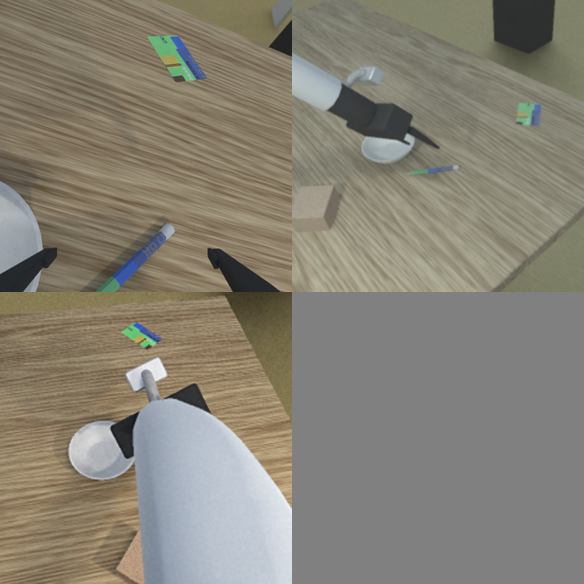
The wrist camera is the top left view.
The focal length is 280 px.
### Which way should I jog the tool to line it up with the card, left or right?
Right

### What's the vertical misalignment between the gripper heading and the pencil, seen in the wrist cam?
2.7 centimetres down

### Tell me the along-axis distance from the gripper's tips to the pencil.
5.7 centimetres

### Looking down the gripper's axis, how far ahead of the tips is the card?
22.4 centimetres

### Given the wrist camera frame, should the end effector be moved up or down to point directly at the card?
Up

